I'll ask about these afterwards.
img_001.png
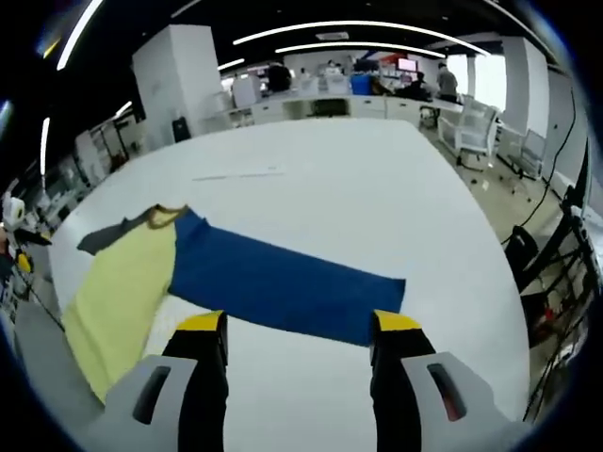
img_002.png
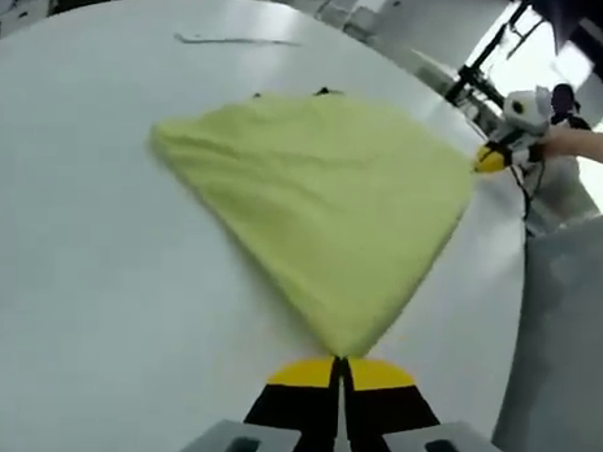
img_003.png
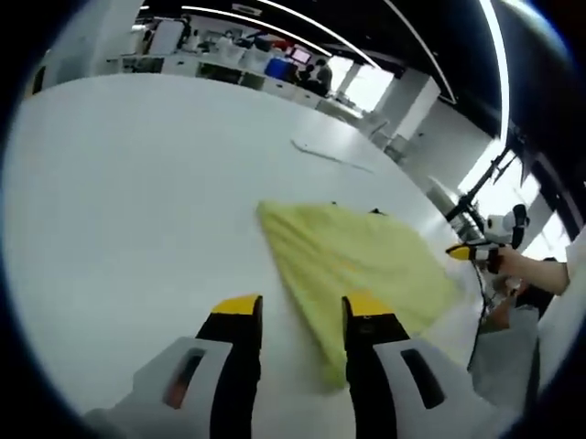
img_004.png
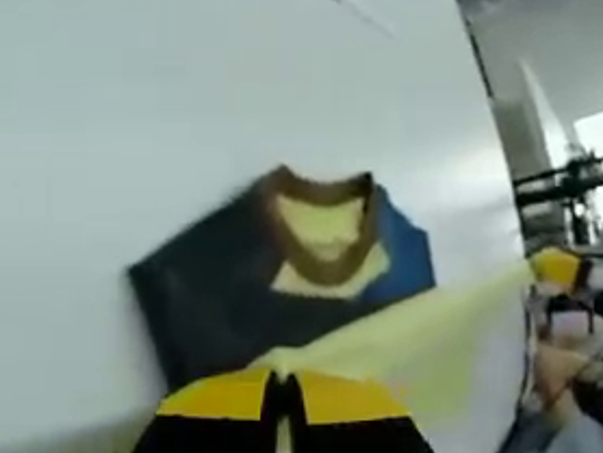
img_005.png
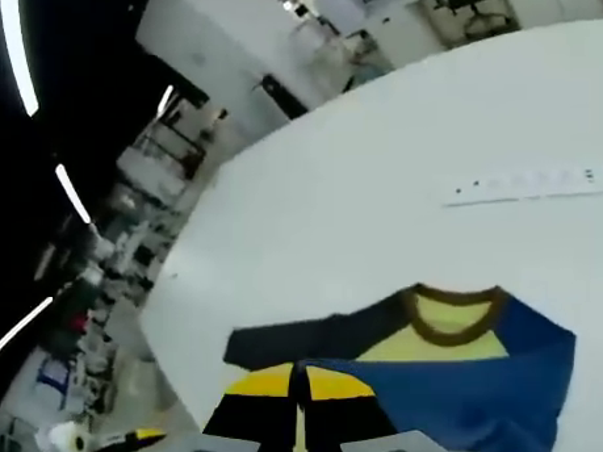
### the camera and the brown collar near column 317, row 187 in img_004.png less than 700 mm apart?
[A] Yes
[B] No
[A]

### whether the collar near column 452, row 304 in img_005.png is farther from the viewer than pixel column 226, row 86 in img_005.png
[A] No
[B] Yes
[A]

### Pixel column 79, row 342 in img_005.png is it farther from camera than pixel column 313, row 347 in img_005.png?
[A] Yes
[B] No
[A]

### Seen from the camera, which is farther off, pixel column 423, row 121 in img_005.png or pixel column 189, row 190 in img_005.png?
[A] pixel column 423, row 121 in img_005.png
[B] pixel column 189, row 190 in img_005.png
[B]

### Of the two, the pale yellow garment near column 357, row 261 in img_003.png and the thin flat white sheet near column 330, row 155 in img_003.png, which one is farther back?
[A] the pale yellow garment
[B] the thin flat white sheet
[B]

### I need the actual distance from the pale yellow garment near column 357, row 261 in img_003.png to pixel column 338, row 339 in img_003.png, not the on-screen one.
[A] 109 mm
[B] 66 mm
[A]

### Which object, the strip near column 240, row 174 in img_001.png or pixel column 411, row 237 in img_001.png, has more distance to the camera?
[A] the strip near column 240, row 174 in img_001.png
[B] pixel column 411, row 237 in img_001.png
[A]

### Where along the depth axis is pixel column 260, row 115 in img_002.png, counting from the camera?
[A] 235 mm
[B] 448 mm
[A]

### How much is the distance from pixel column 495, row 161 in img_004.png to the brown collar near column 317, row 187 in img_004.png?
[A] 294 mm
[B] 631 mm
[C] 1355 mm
[B]

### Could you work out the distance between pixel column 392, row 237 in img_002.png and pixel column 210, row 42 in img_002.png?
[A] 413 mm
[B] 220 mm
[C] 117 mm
[A]

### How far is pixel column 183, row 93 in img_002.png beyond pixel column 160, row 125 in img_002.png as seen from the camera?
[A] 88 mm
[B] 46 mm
[B]

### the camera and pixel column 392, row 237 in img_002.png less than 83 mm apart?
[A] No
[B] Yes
[A]

